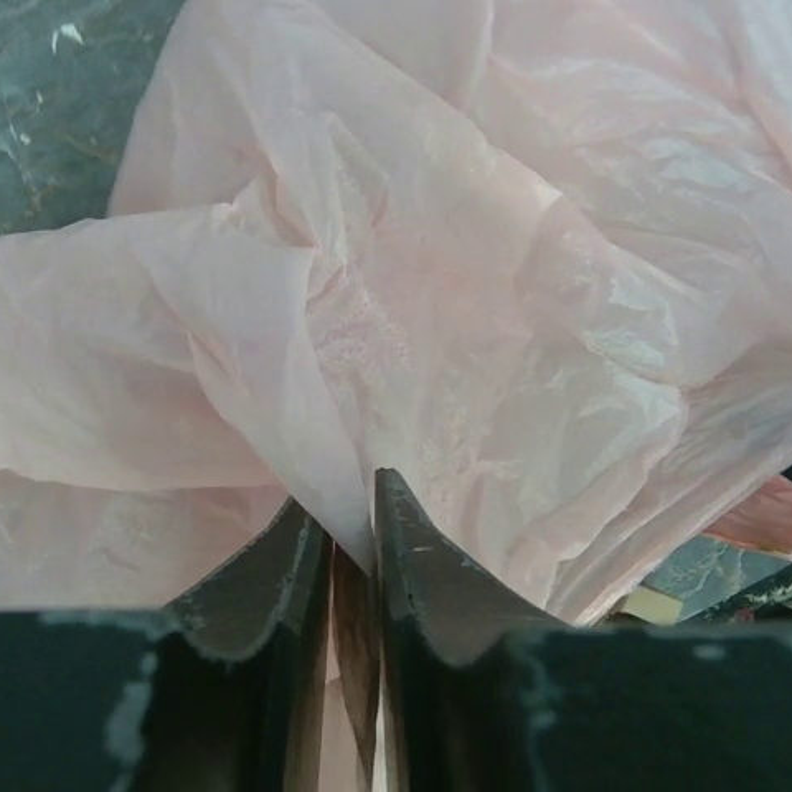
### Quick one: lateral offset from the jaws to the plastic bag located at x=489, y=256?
Right by 3.5 cm

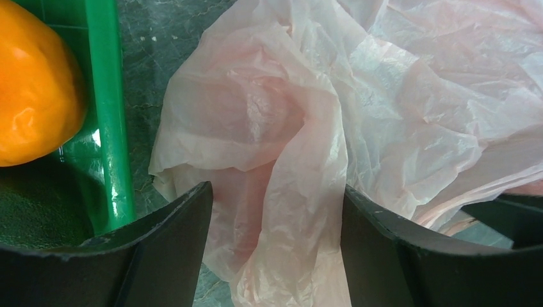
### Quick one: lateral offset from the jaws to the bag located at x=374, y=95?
Right by 6.7 cm

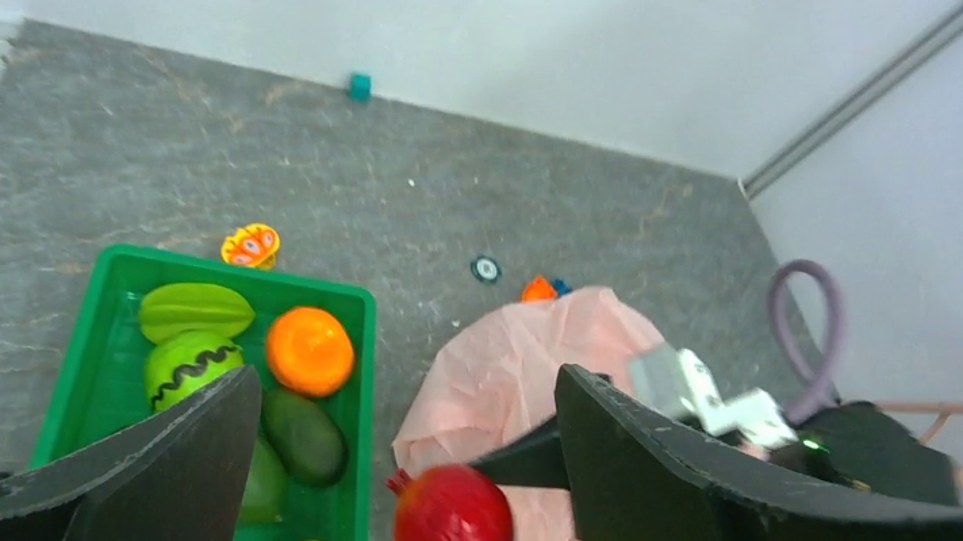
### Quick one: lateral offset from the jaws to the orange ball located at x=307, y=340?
Left by 9.3 cm

